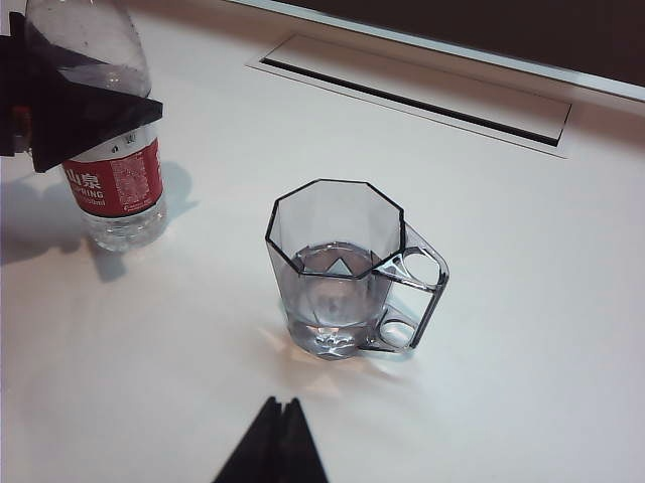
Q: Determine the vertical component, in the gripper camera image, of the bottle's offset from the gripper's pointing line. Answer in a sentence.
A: To line the gripper up with the bottle in its own frame, it must move 1.7 in up.
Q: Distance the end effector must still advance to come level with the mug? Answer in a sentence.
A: The fingertips would come level with the mug after a forward move of 8.0 in.
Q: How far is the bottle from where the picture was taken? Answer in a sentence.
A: From the lens, the bottle is about 10.2 in away.
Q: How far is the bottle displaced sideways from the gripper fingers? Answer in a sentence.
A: Lining my fingers up with the bottle takes a sideways move of 5.1 in to the left.
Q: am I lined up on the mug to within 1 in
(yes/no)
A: No
